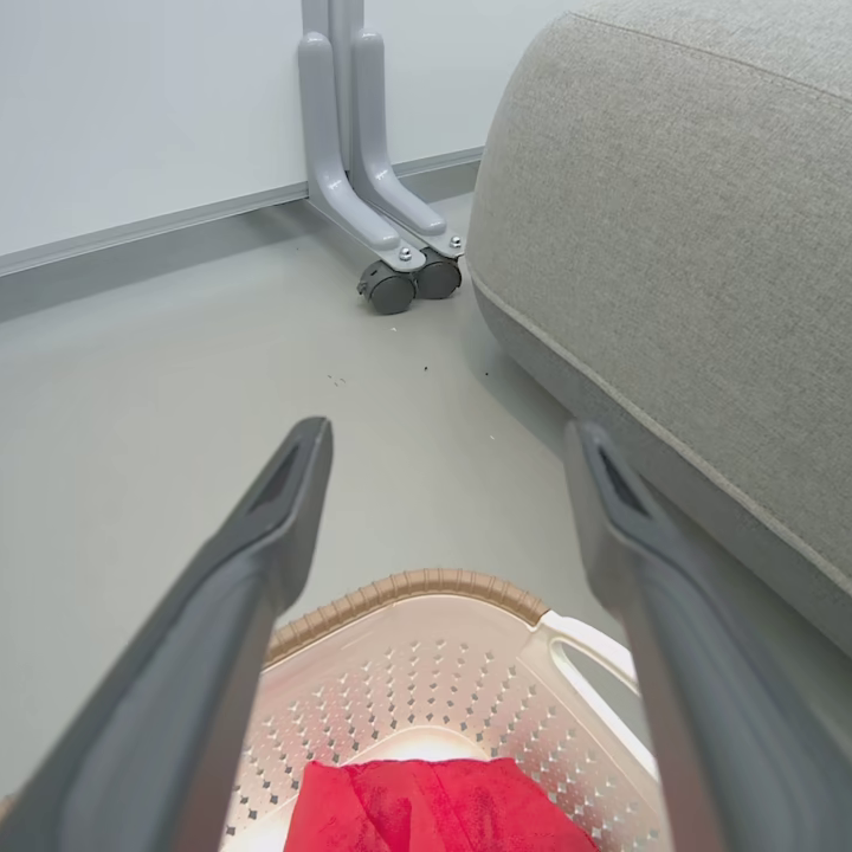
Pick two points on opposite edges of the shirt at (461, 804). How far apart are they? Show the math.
Real size: about 12.9 cm
Edges: (295, 804), (556, 804)
Size in pixels = 556 - 295 = 261 px
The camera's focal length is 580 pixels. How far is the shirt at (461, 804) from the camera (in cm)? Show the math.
Depth = focal length * real size / size in pixels = 580 * 12.9 / 261 = 28.7 cm
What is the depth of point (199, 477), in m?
0.48
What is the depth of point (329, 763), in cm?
31.3
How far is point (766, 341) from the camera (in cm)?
31.3
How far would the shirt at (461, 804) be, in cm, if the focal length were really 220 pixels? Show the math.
Depth = focal length * real size / size in pixels = 220 * 12.9 / 261 = 10.9 cm
